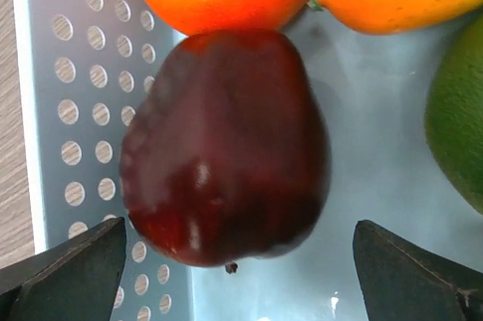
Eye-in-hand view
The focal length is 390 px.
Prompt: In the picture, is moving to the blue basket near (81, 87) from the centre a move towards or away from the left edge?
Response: Towards

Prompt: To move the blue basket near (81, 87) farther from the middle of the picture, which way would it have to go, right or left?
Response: Left

